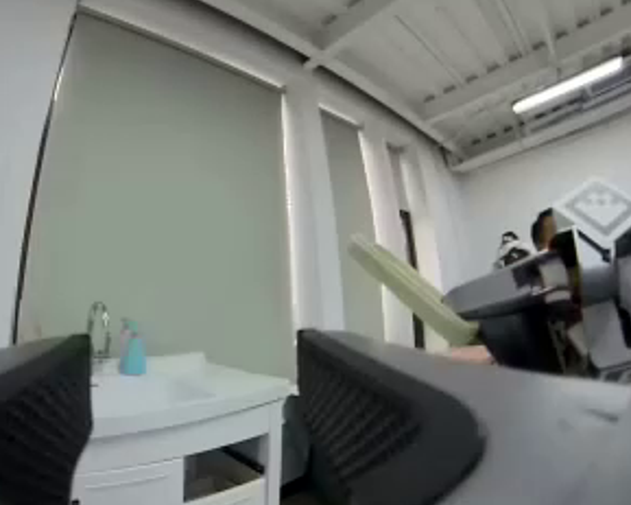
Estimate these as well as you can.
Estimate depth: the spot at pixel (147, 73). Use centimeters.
About 142.5cm from the camera.
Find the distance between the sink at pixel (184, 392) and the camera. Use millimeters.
It's roughly 971mm from the lens.
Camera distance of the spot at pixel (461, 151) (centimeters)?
Its depth is about 469.5cm.
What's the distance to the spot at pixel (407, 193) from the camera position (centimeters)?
Looks like 373.0cm.
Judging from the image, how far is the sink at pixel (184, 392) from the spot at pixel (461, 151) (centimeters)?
Just about 483.1cm.
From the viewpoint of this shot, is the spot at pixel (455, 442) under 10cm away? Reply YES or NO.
YES
